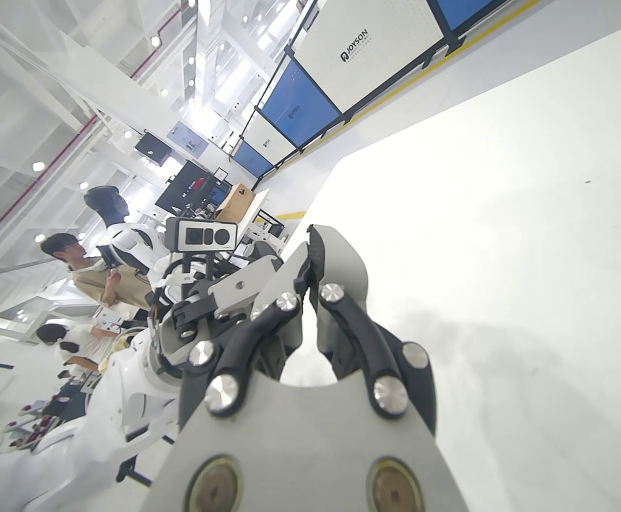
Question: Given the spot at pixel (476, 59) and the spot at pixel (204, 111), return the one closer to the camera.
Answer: the spot at pixel (476, 59)

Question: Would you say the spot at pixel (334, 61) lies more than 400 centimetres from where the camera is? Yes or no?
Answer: no

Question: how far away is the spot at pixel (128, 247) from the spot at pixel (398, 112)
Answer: 226 centimetres

